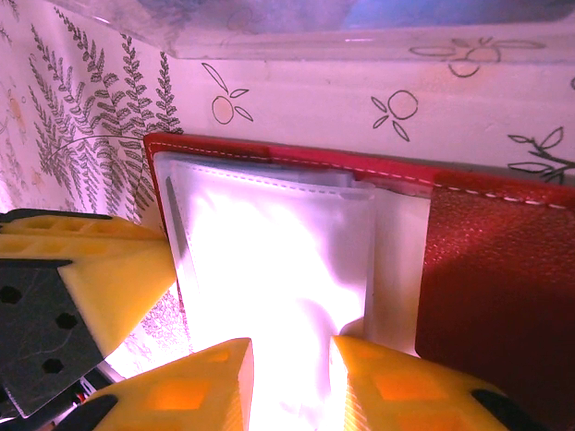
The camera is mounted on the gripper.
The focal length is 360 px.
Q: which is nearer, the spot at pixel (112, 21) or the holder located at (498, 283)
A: holder located at (498, 283)
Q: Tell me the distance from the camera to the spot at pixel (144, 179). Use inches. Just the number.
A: 5.7
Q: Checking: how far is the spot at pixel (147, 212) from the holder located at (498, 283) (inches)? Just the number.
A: 5.2
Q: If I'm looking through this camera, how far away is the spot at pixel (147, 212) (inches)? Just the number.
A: 6.0
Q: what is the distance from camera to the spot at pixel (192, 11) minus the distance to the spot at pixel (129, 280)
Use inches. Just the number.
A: -1.2
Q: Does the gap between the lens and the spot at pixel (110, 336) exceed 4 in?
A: yes
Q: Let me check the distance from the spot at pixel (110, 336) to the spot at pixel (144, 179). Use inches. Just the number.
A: 2.4
